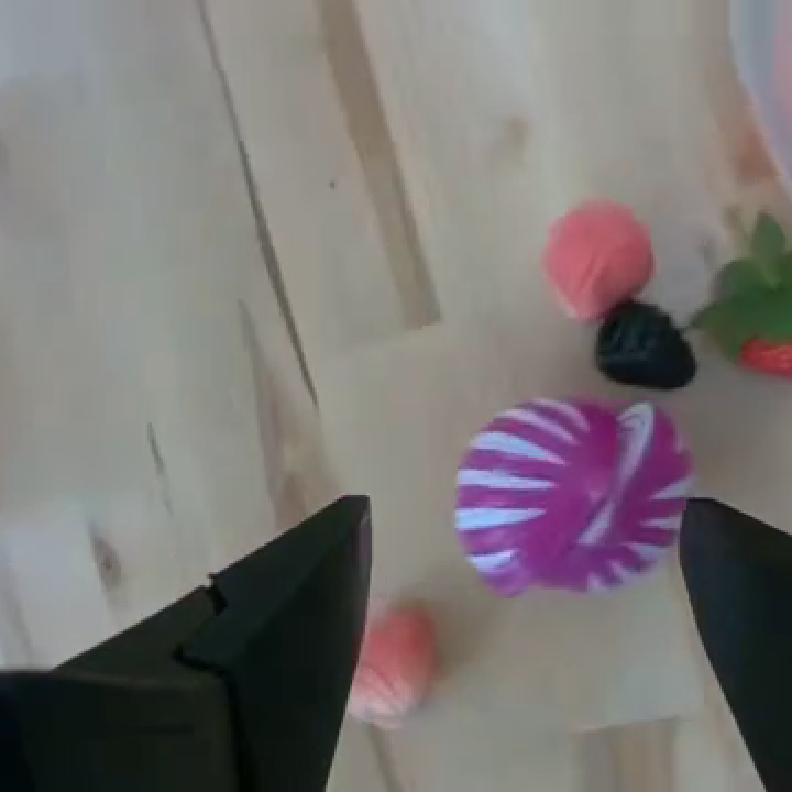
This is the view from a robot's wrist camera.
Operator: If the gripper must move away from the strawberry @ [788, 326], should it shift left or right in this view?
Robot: left
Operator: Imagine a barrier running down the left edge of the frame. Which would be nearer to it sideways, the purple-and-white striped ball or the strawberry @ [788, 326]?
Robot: the purple-and-white striped ball
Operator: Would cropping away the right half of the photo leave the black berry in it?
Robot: no
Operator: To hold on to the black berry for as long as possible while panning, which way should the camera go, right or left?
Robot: right
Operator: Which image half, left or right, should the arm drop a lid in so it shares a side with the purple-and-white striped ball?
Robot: right
